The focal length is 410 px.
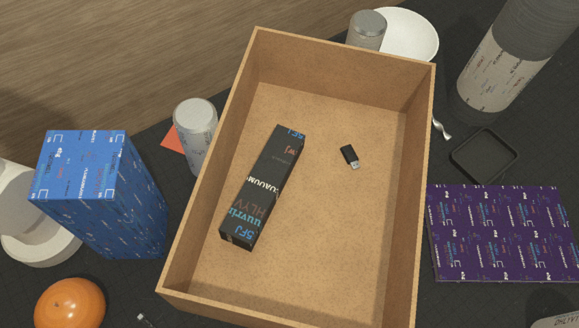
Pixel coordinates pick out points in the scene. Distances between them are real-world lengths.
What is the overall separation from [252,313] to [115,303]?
215 mm

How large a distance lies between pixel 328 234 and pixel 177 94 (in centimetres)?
62.5

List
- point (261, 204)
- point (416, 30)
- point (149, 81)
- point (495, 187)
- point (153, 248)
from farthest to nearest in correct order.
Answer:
point (149, 81)
point (416, 30)
point (495, 187)
point (261, 204)
point (153, 248)

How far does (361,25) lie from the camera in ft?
1.894

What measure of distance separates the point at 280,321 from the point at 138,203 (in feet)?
0.636

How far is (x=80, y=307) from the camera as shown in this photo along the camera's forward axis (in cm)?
45.2

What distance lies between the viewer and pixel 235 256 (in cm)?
54.8

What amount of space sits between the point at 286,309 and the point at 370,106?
1.139 feet

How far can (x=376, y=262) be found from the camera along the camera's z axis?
553 mm

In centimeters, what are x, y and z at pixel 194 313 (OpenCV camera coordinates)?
(-11.9, 18.6, 50.9)

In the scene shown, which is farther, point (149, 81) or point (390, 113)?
point (149, 81)

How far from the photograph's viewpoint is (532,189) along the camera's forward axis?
1.973 feet

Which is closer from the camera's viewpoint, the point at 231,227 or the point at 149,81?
the point at 231,227

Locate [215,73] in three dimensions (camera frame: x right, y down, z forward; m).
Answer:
(-0.189, -0.231, 1.046)

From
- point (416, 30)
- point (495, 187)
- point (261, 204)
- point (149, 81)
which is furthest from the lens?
point (149, 81)

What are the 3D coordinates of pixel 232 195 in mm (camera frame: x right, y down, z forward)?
(-82, 46, 588)

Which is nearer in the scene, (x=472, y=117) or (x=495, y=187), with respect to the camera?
(x=495, y=187)

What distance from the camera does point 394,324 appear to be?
0.458 m

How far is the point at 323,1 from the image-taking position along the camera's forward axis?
1.078 m

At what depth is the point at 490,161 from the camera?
63.7cm

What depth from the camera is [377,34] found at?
575 mm

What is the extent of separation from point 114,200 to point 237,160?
0.261 m

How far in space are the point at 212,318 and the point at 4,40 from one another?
22.16 inches
